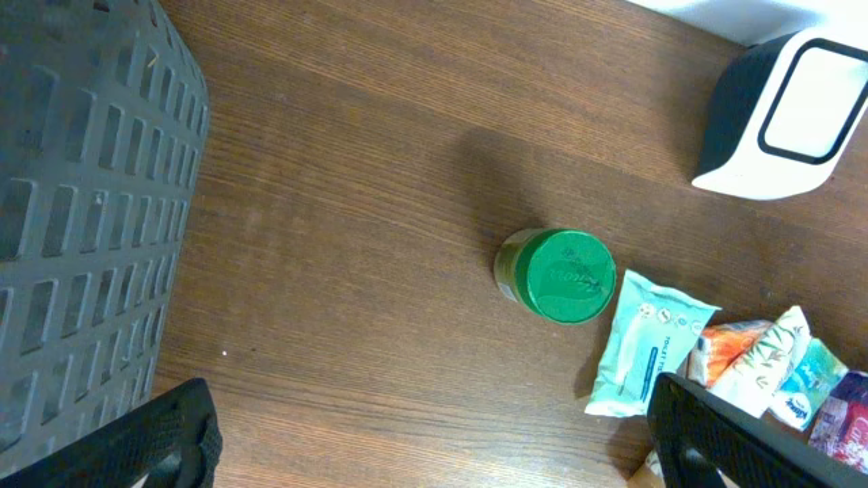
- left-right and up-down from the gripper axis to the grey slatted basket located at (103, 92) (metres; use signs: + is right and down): [-0.135, -0.050]
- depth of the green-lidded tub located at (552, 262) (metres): 0.297
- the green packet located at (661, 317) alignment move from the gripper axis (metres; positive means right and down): [0.193, 0.149]
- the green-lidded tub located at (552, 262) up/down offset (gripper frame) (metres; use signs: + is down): 0.069
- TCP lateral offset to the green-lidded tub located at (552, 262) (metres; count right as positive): 0.079
